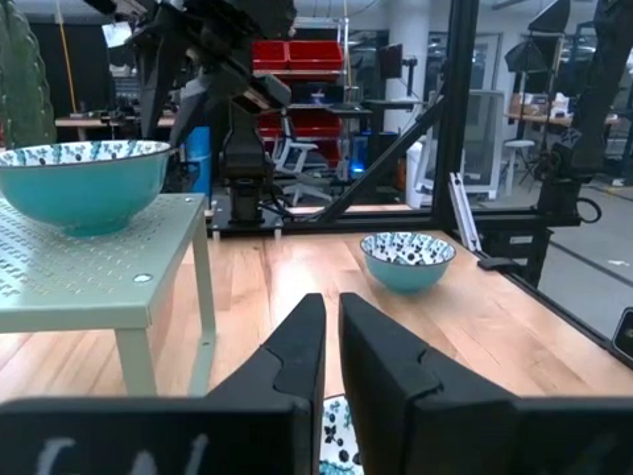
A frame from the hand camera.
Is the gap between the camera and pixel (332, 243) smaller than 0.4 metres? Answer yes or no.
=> No.
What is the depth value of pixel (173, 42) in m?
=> 0.31
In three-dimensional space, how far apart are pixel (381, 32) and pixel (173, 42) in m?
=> 4.58
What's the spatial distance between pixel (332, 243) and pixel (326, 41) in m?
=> 4.22
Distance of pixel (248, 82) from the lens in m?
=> 0.36
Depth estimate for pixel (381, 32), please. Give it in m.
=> 4.39
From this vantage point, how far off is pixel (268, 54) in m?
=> 4.43
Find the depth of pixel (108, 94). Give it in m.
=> 4.50
